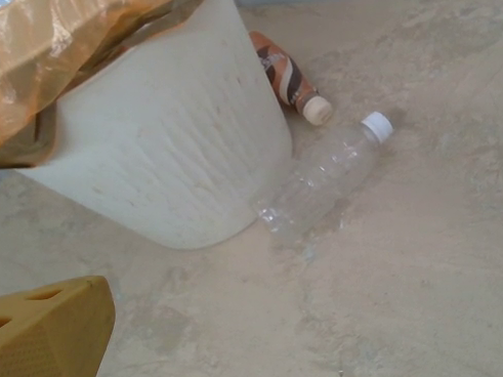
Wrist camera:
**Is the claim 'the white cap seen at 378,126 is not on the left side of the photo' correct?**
yes

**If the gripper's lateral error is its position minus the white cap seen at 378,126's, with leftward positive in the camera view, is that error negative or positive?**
positive

